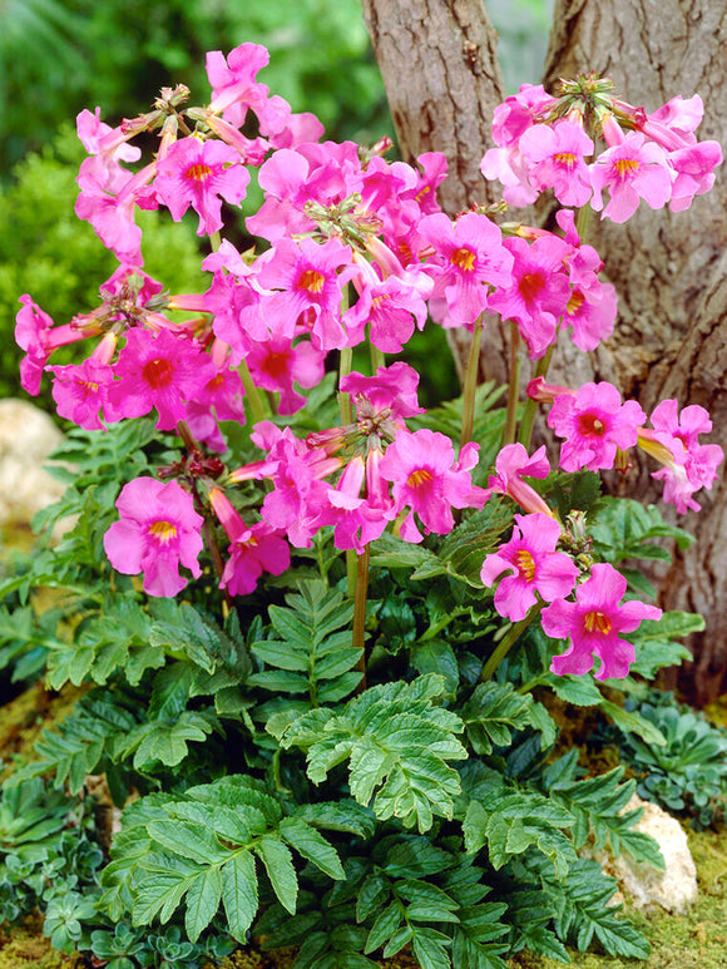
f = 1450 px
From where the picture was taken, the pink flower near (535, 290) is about 82.5cm away.
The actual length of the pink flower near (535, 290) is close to 6.8cm.
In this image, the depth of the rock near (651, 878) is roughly 94.8cm.
